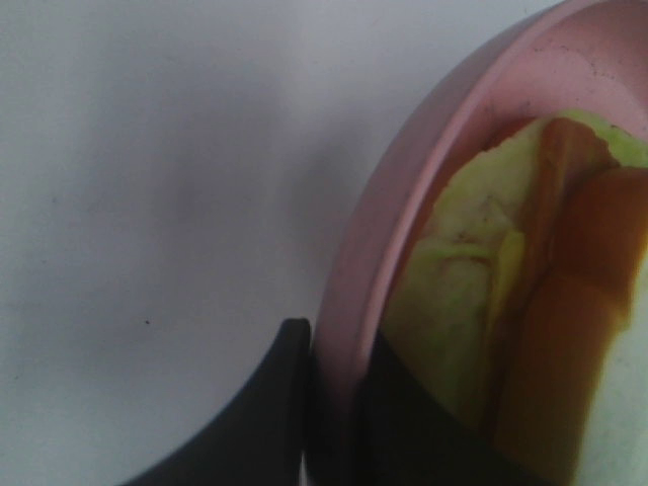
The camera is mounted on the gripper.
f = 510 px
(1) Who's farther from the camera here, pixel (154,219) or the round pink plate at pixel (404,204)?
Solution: Pixel (154,219)
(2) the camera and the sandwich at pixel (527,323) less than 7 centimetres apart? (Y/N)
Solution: N
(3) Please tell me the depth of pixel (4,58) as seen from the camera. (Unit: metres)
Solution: 0.182 metres
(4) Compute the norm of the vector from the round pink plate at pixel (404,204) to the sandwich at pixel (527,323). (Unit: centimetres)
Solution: 4.8 centimetres
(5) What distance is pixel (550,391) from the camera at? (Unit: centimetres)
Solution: 10.6 centimetres
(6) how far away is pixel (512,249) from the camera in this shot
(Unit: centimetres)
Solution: 12.2 centimetres
